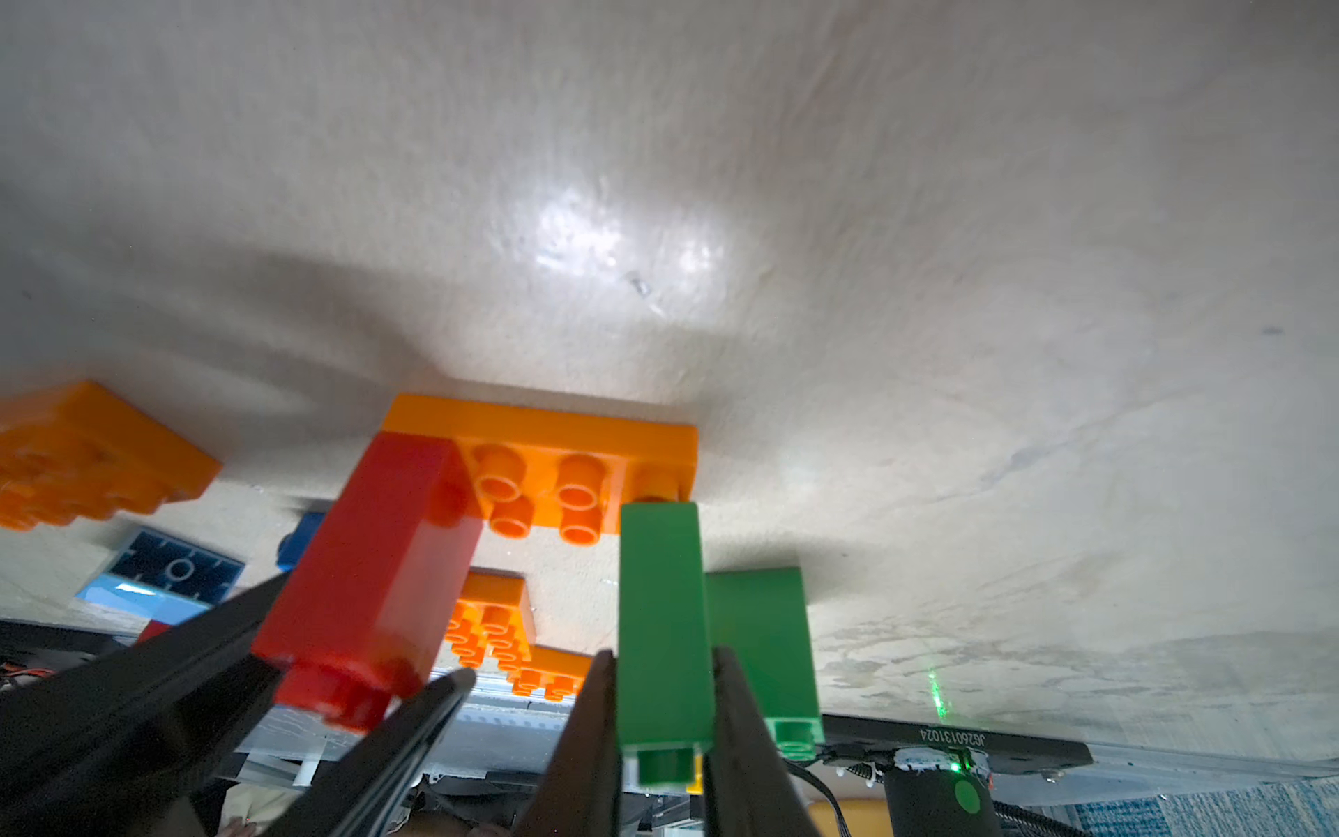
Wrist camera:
Operator: Could you tell me whether the green brick at (664, 617) would fit into a gap 30 mm wide? Return a boolean.
Robot: True
Operator: Straight-line distance, the green brick at (664, 617) to the orange brick at (550, 434) (millimetres)? Number only.
Robot: 40
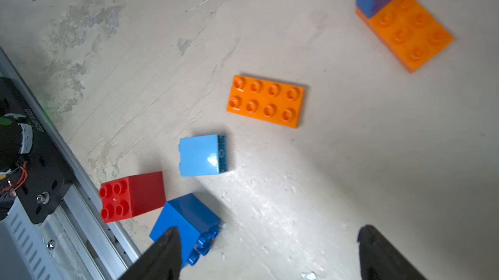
Operator: Could you tell me whether the light blue brick at (200, 154) would fit into a gap 30 mm wide? Return a boolean.
Robot: False
Operator: Straight-line distance, the red brick at (132, 197) to the light blue brick at (200, 154) (millimetres)? Number only.
Robot: 64
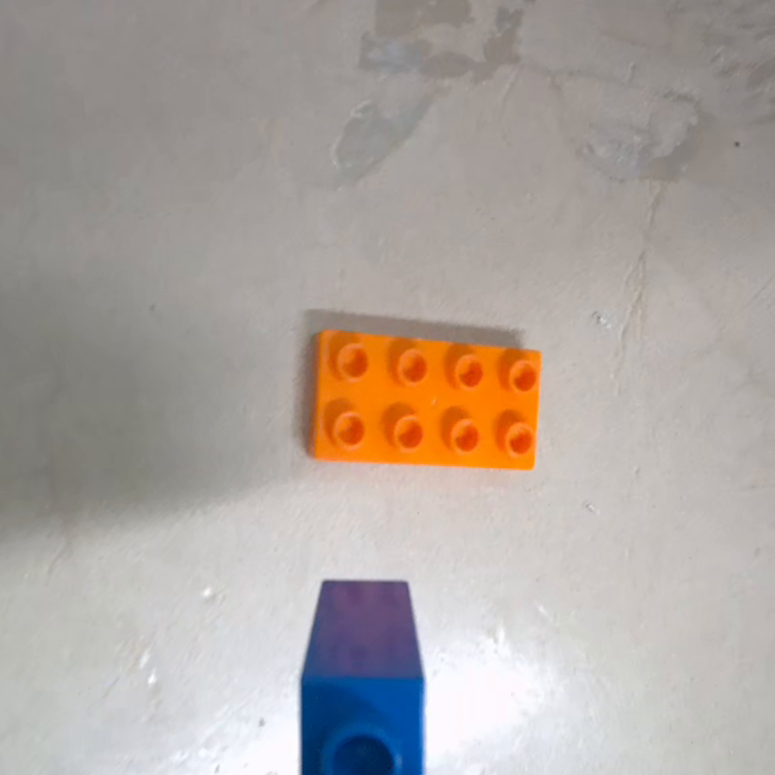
Operator: Could you tell me whether the flat orange brick at (427, 401) would fit into a gap 20 mm wide? Return a boolean.
Robot: False
Operator: Straight-line distance, the dark blue lego brick at (363, 742) to the flat orange brick at (427, 401) (millimetres)? Number only.
Robot: 103
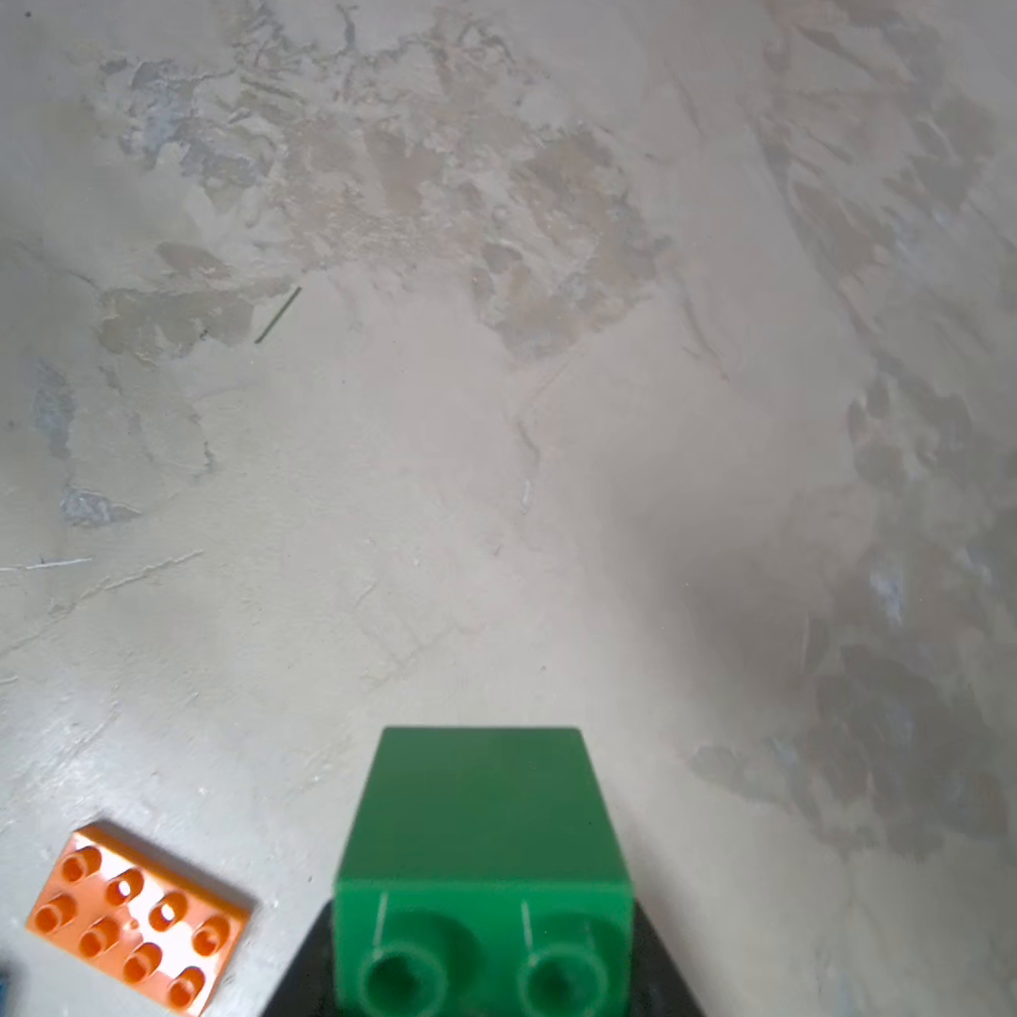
Operator: Straight-line distance, the orange brick at (139, 936) to the green square lego brick at (485, 904) (millimetres)? Number only.
Robot: 196
